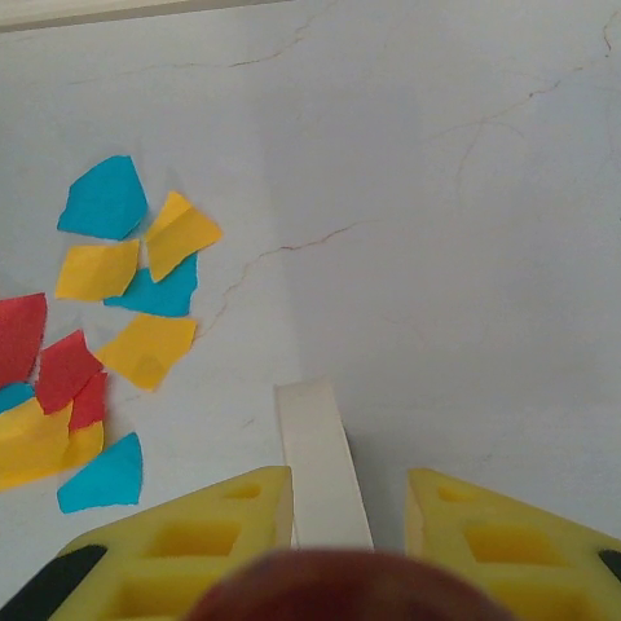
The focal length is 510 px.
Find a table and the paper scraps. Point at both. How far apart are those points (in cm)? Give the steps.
Table: at (514, 258), depth ≈ 28.5 cm
Paper scraps: at (74, 361), depth ≈ 30.0 cm
Gap in the image plane ≈ 26.3 cm
Depth gap = 30.0 − 28.5 = 1.5 cm
Straight-line distance = √(gap in the image plane² + depth gap²) = √(26.3² + 1.5²) = 26.3 cm
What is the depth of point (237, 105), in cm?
36.7
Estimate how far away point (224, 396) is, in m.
0.28
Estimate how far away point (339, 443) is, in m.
0.17
